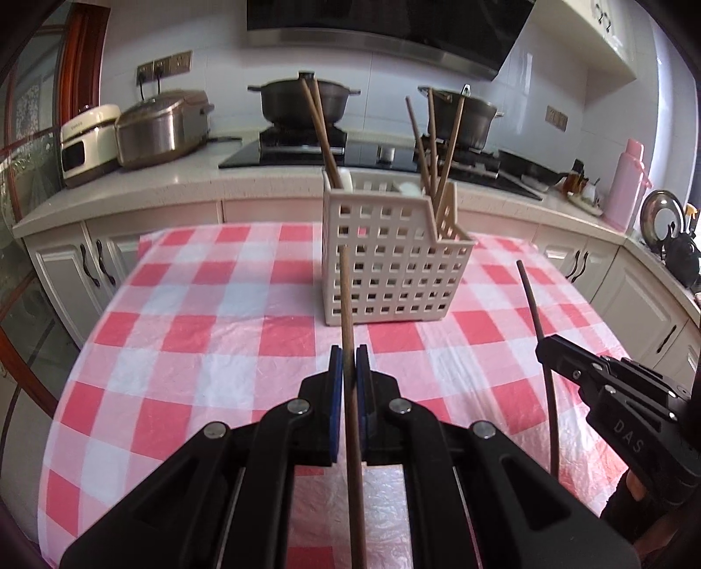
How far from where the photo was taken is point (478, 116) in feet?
1.87

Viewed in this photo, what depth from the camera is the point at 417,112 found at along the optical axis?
867mm

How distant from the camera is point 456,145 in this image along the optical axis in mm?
639

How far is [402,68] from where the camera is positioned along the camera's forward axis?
748 millimetres

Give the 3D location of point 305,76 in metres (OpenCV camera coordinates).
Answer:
(-0.114, -0.545, 0.532)

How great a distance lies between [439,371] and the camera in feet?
0.81

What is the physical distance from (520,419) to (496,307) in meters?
0.17

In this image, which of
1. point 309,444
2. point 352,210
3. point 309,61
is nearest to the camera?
point 309,444

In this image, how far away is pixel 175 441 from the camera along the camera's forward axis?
0.525 ft

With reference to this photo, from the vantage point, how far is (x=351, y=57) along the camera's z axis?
707mm

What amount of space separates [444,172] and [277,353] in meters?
0.25

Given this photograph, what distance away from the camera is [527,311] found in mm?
337

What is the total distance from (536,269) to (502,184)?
298mm

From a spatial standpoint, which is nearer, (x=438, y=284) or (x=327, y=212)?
(x=327, y=212)

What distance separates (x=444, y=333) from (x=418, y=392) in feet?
0.30

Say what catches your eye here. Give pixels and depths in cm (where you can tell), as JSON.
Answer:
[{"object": "brown wooden chopstick", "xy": [346, 298], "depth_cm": 15.4}, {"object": "rice cooker", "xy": [162, 127], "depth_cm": 47.5}, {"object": "stove", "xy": [358, 154]}, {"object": "beige perforated utensil basket", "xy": [386, 272], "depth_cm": 25.0}, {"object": "pink flask", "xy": [627, 184]}, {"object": "red-and-white checked cloth", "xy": [197, 315], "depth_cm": 27.6}]

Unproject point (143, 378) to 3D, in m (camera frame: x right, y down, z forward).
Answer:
(-0.202, 0.089, 0.198)

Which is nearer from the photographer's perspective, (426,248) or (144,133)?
(426,248)
